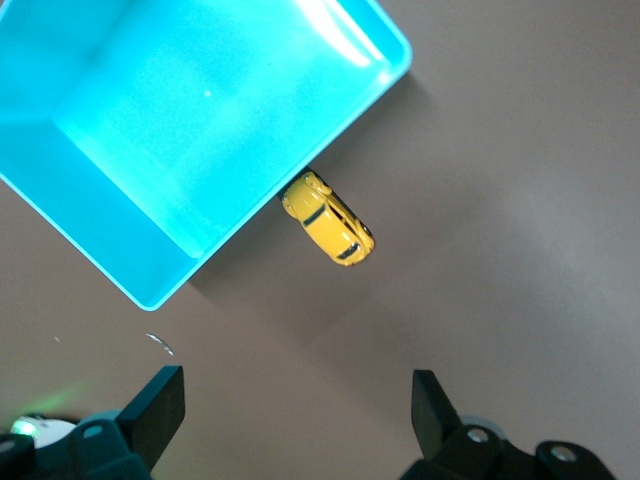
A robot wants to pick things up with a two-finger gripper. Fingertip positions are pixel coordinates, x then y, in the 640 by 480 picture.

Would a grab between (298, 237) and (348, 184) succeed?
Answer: Yes

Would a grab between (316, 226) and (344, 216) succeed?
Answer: No

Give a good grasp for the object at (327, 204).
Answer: [[308, 239], [350, 199]]

